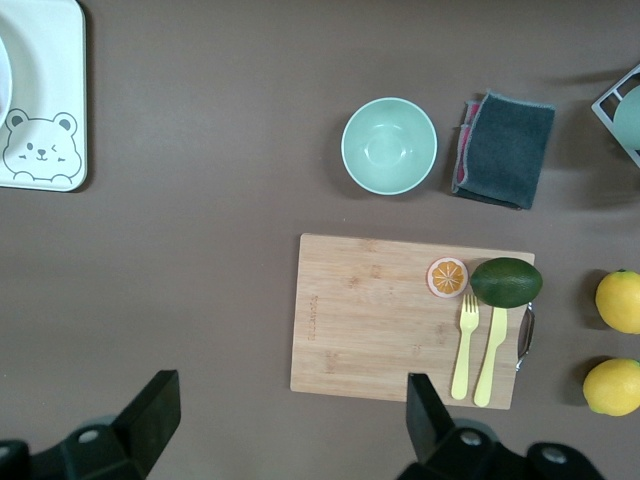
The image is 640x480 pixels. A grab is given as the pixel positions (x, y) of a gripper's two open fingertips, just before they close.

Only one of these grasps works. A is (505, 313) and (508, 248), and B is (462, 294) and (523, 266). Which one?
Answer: A

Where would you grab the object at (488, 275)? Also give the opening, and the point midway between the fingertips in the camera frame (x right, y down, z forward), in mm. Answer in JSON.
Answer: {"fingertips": [[500, 250], [503, 311]], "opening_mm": 84, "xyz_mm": [239, 53, 513]}

